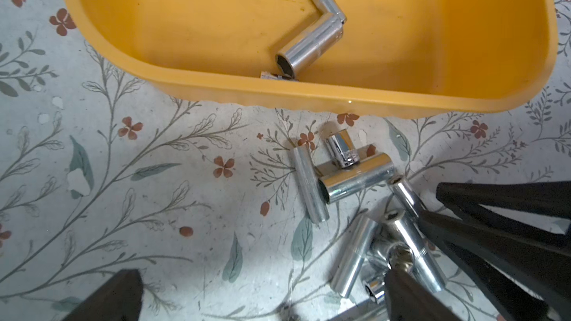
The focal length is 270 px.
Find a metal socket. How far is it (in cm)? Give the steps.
Pixel: (374, 170)
Edge pixels: (321, 192), (392, 162)
Size in the image = √((392 − 321)² + (192 − 162)²) = 77 px
True size ≈ 5.1 cm
Distance from the camera = focal length × true size ÷ size in the image = 270 × 5.1 ÷ 77 = 17.9 cm
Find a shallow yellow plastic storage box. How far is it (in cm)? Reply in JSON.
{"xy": [188, 0], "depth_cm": 18.2}
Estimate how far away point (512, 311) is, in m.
0.137
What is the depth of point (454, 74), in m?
0.194
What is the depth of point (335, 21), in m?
0.180
